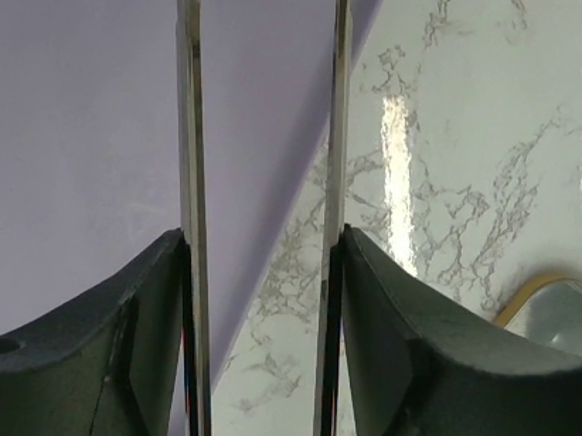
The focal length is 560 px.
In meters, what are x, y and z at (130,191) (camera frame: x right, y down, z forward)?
(-0.077, -0.013, 0.265)

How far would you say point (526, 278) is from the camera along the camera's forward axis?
11.87 inches

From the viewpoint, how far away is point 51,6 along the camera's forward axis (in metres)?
0.233

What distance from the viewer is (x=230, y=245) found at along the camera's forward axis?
0.913 feet

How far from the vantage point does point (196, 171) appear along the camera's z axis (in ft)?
0.867

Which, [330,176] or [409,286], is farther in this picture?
[330,176]

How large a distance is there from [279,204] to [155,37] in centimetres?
9.8

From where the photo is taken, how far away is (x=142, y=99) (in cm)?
25.1

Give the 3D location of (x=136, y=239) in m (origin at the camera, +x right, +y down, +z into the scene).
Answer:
(-0.076, 0.011, 0.273)

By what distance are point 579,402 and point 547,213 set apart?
272mm

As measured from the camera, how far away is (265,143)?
0.263 meters

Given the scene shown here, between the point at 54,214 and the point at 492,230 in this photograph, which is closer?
the point at 54,214

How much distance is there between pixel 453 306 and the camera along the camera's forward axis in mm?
96

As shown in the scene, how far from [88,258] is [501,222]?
210 millimetres

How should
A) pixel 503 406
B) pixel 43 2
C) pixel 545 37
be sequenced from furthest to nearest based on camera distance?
pixel 545 37, pixel 43 2, pixel 503 406

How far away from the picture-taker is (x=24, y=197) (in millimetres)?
261

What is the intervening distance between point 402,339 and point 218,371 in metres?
0.237

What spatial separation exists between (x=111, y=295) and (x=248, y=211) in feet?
0.580

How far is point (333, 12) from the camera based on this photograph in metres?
0.245

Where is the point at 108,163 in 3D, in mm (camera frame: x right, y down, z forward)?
(-87, -26, 259)

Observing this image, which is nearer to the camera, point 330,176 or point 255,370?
point 330,176

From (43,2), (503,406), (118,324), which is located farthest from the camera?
(43,2)

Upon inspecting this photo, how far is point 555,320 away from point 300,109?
0.596 feet
